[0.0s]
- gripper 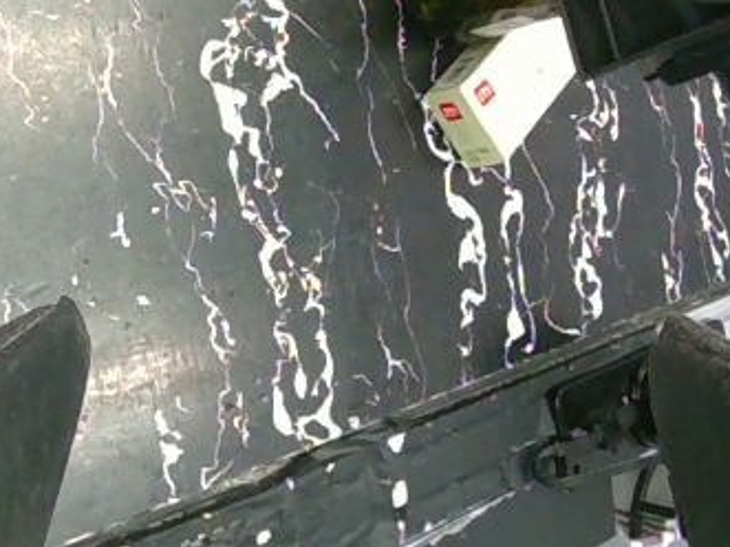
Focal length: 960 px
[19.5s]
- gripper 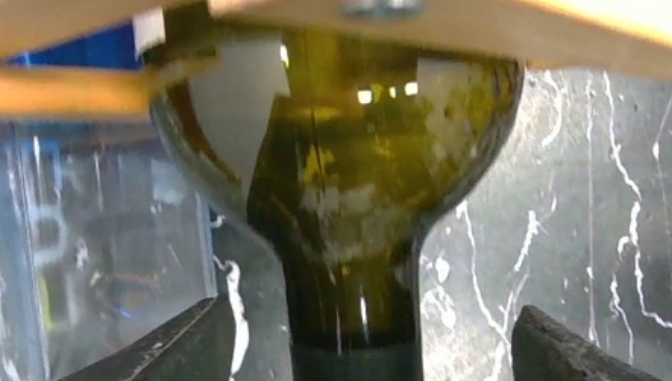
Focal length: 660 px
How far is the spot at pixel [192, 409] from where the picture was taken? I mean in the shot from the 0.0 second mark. 46.7cm
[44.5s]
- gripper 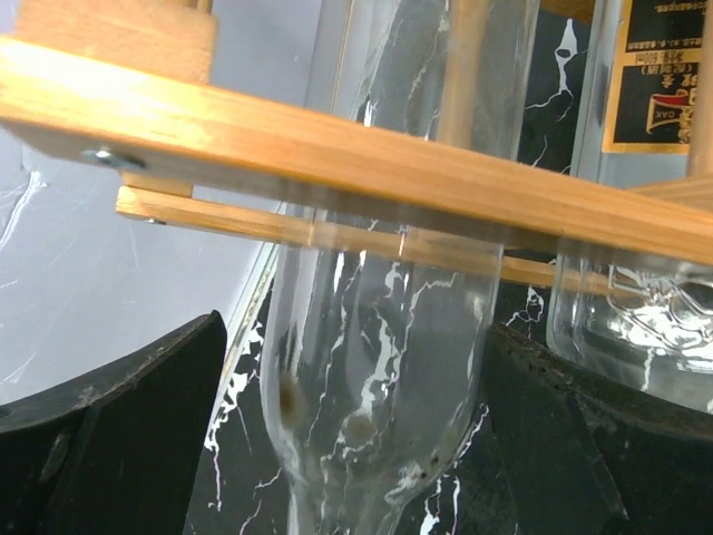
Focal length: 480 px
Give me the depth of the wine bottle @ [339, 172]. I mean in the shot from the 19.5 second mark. 11.0cm
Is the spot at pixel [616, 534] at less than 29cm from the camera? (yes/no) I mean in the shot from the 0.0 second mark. No
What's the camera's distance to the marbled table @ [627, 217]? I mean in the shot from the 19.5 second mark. 29.3cm
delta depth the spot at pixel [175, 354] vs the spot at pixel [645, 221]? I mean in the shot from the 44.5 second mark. 4.3cm
